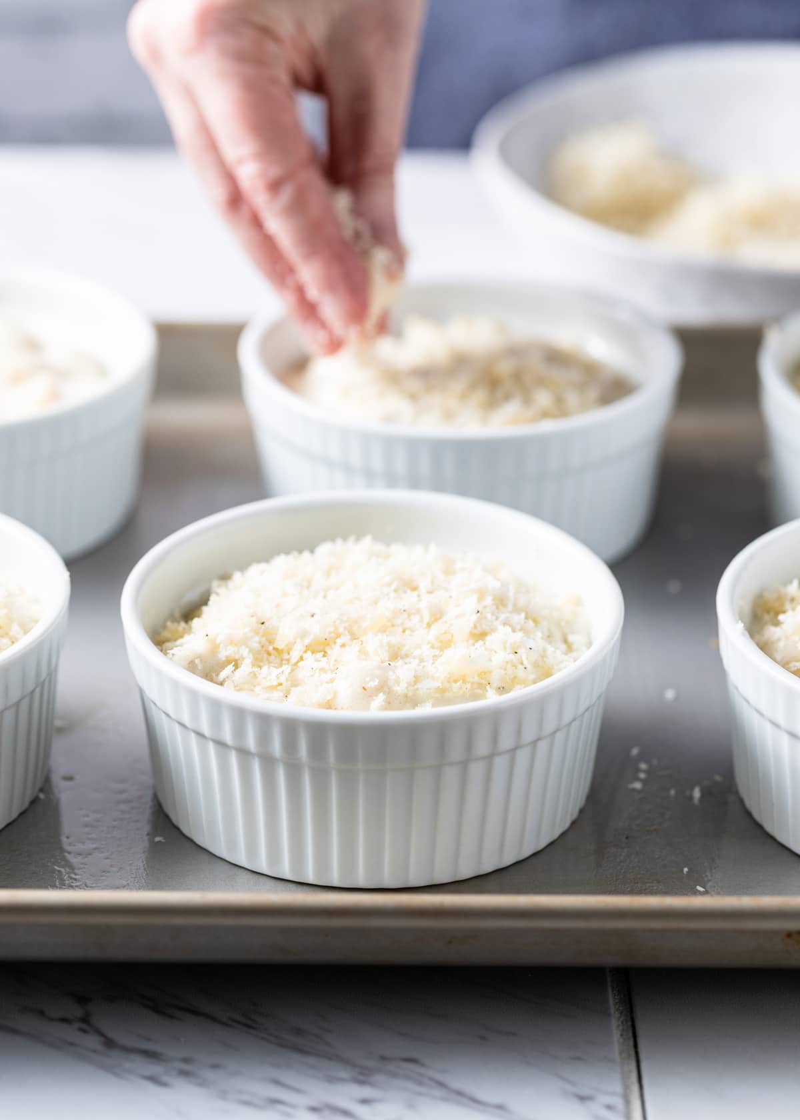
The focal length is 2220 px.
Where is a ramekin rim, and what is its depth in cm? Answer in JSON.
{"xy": [326, 713], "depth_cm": 42.4}
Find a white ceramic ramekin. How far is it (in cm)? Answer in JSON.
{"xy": [368, 756], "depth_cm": 42.7}
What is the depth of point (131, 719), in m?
0.504
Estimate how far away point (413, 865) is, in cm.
44.2
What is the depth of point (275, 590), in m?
0.475
